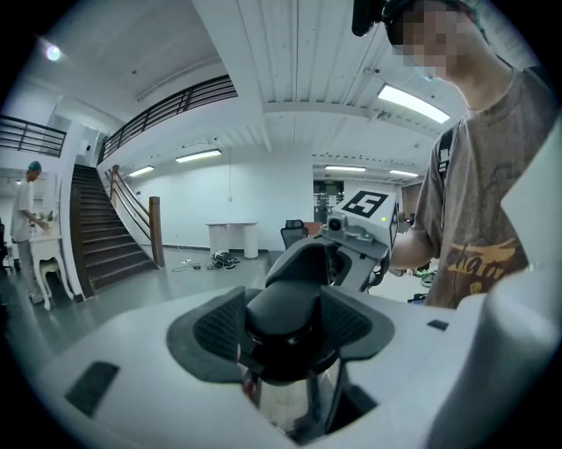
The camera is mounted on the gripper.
From the surface at (349,261), how far is the surface at (244,172)?
3.23 m.
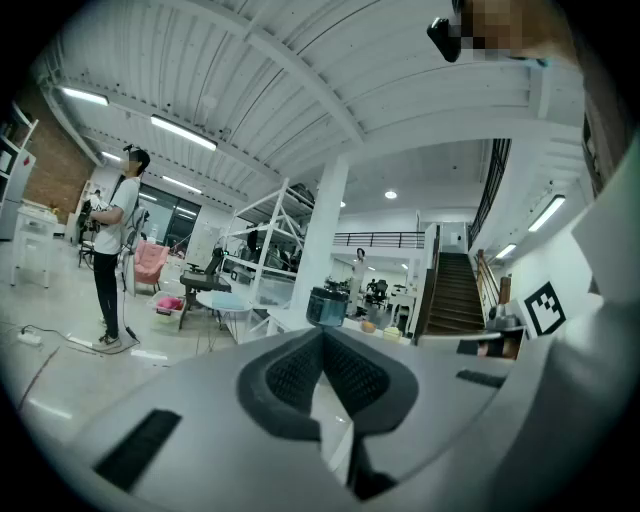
From the surface at (400,148), how far is the surface at (420,181)?
4.95 m.
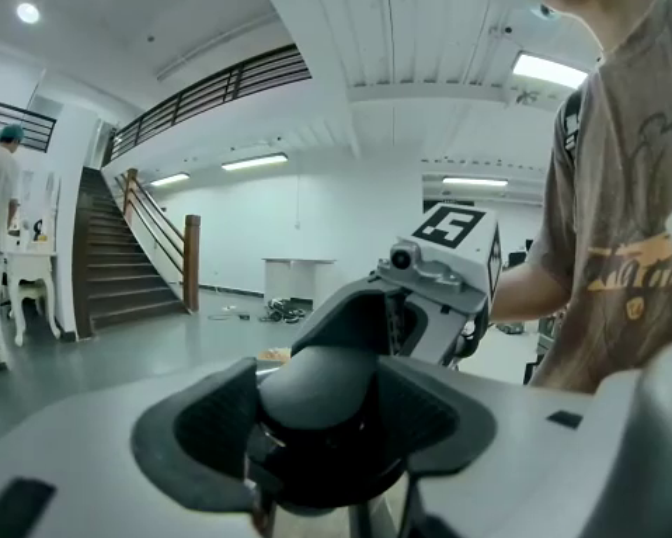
From the surface at (211,103), how far is the surface at (277,339)?
3.50 m.
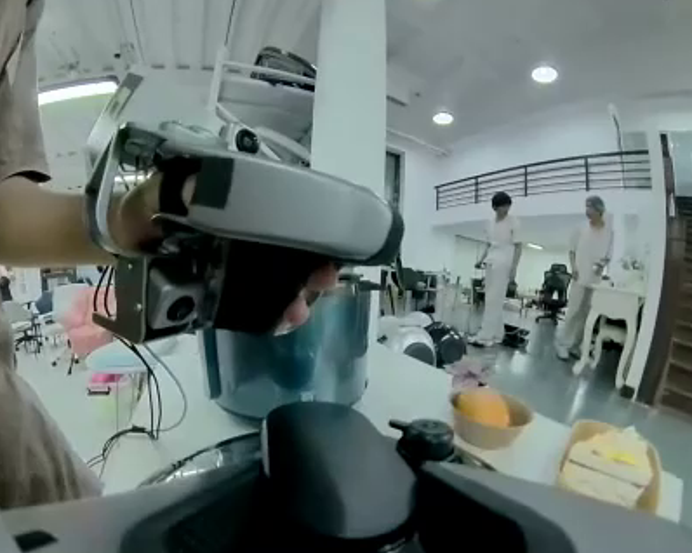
From the surface at (473,169), how far is the surface at (421,263)?
3.00 m.
